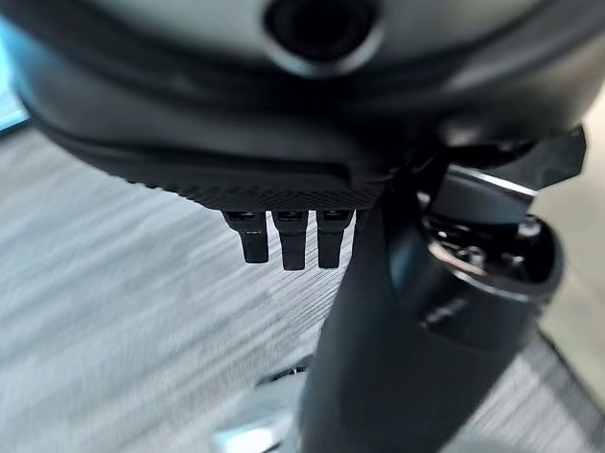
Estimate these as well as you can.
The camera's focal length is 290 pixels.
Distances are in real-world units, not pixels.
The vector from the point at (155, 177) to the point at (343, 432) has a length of 11 cm.
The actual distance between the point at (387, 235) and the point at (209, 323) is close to 61 cm.
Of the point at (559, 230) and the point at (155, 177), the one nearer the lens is the point at (155, 177).
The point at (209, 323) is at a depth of 61 cm.
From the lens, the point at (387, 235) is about 7 cm away.
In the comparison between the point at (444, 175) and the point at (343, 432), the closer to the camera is the point at (444, 175).
